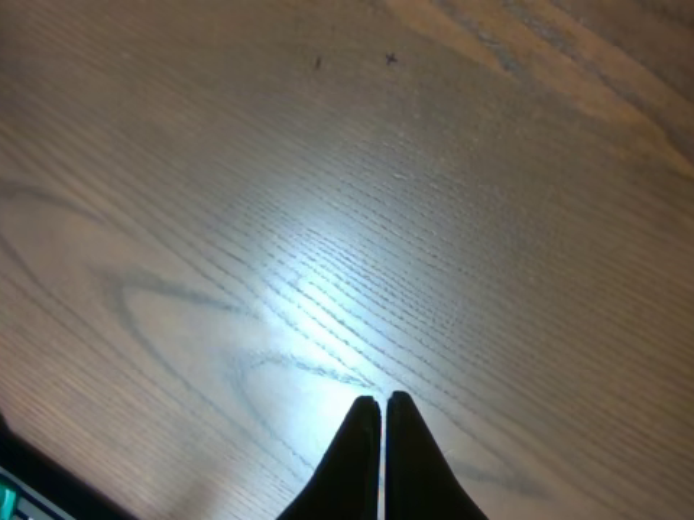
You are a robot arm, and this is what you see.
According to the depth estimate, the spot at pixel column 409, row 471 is 0.063 m from the camera.
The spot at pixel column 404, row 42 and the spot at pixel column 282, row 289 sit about 0.148 m from each other.
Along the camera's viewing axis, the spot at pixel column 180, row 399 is 0.318 m out.
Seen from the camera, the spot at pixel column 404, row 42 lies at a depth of 0.225 m.
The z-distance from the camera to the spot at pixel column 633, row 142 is 0.203 m.
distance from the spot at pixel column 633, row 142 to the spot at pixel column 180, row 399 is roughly 0.303 m
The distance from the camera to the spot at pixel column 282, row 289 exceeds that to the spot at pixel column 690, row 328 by 0.063 m.
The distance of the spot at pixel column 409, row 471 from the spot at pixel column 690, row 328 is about 0.217 m.
